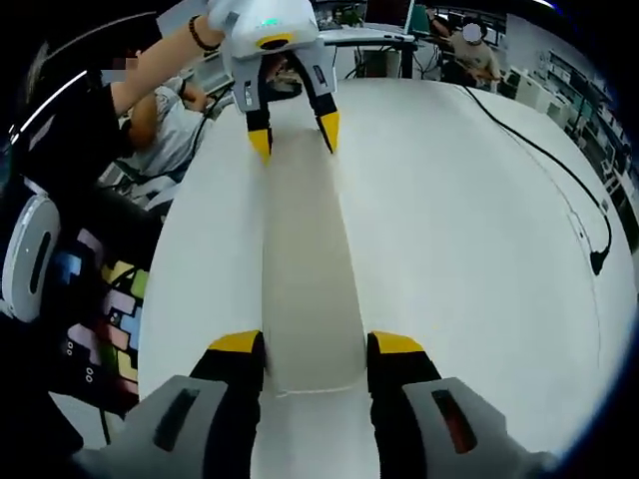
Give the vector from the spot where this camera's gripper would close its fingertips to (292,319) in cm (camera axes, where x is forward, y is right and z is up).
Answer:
(-1.9, -2.5, 1.1)

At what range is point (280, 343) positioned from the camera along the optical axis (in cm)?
10.2

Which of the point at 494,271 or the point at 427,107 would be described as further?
the point at 427,107

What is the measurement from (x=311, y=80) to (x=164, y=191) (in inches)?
17.08

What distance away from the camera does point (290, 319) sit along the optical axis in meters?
0.108

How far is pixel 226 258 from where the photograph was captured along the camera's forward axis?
17.6 centimetres

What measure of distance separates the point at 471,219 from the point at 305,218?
0.509 feet

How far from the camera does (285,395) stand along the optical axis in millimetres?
111

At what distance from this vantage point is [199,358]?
13.0 centimetres

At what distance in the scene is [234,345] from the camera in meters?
0.086

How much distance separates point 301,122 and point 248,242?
0.690 ft

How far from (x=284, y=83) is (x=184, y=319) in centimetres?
44.4

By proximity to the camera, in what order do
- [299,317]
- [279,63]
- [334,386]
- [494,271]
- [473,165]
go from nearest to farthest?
[334,386] < [299,317] < [494,271] < [279,63] < [473,165]

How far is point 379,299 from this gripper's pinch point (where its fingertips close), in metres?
0.037

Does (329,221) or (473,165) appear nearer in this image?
(329,221)

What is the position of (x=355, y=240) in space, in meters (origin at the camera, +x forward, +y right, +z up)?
(0.167, 0.031, -0.001)

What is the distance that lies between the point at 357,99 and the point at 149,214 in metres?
0.509

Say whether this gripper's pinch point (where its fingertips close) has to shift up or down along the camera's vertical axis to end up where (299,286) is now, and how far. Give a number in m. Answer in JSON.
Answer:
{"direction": "up", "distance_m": 0.028}

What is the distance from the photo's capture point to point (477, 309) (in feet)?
0.393

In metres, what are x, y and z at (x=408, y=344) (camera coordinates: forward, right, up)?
(0.087, 0.045, -0.052)

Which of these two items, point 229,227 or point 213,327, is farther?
point 229,227

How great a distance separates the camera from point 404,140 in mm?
230

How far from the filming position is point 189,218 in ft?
0.698

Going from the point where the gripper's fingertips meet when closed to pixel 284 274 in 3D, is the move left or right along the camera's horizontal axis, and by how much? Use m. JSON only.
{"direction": "left", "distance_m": 0.031}

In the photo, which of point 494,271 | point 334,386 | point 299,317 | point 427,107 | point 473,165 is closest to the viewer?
point 334,386

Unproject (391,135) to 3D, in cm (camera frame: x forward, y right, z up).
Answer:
(23.8, 9.7, 13.5)

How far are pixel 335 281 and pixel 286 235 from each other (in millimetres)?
45
